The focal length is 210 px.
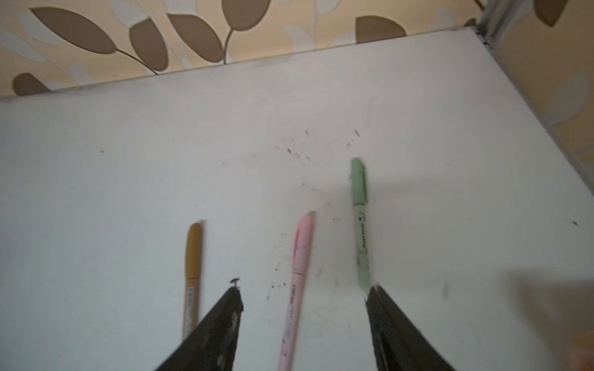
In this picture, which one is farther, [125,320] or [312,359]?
[125,320]

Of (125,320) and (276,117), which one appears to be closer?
(125,320)

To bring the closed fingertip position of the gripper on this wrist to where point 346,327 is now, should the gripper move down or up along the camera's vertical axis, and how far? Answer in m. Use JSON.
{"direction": "down", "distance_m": 0.076}

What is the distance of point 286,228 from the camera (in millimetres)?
241

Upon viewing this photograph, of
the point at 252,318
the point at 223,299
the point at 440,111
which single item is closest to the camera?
the point at 223,299

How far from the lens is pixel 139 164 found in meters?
0.32

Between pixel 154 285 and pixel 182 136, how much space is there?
20.8 centimetres

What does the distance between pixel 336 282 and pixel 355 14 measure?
418mm

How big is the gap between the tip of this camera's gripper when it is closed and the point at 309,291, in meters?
0.12

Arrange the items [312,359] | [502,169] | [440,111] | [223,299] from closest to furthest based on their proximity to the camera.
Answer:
[223,299], [312,359], [502,169], [440,111]

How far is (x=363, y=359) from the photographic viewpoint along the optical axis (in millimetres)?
178

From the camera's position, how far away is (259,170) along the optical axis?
11.16 inches

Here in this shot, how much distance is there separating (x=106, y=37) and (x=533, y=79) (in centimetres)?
76.2

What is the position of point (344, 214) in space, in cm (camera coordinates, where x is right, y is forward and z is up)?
(4.6, 24.0, -3.6)

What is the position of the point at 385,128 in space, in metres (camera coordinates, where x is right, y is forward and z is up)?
(0.112, 0.288, 0.067)

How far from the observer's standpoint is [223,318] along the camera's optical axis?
74 millimetres

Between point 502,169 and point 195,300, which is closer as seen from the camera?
point 195,300

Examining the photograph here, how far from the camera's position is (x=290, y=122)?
1.042ft

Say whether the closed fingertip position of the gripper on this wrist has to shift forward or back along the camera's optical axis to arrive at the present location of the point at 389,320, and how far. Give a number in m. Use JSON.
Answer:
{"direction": "back", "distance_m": 0.022}

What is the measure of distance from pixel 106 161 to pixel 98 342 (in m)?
0.24

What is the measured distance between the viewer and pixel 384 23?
0.39m

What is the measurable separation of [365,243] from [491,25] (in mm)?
447

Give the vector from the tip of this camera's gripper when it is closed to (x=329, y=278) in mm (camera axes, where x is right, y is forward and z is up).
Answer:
(27, 116, -43)

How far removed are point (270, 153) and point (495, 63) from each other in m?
0.36

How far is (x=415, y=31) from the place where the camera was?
39.9cm

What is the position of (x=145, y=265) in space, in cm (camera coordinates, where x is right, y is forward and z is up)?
(-18.7, 24.3, -9.4)

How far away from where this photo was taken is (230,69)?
40.4 cm
